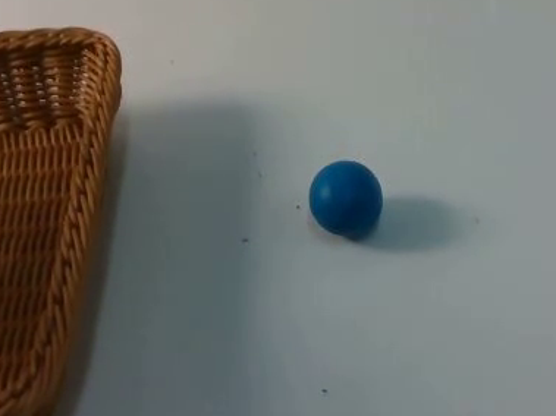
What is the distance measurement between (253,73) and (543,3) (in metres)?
0.217

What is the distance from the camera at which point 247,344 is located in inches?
19.08

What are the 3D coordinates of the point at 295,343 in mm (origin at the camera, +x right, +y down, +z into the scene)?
(9, 73, 479)

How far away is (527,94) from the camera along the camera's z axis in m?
0.590

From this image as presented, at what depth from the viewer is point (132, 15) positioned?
2.454 ft

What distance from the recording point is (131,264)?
546 millimetres

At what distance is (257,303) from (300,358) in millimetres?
48

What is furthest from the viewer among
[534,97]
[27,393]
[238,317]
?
[534,97]

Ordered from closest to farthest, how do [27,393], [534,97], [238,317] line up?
[27,393], [238,317], [534,97]

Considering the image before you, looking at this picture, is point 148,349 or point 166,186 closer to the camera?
point 148,349

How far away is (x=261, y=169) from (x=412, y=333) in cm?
17.0

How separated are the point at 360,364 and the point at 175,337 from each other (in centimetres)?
10.7

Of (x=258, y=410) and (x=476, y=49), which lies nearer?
(x=258, y=410)

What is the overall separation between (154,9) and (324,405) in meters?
0.415

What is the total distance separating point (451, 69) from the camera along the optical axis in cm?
62.4

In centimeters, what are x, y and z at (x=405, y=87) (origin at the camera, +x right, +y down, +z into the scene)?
(8.8, -8.3, 61.9)

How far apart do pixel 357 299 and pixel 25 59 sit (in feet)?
0.882

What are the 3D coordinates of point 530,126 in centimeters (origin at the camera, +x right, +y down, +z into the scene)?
(16.0, -5.2, 56.6)

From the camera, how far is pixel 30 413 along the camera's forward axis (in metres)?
0.436

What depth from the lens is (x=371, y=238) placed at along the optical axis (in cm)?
52.4

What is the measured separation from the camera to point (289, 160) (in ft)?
1.928

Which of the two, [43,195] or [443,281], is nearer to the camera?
[443,281]

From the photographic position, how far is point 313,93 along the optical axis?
633mm
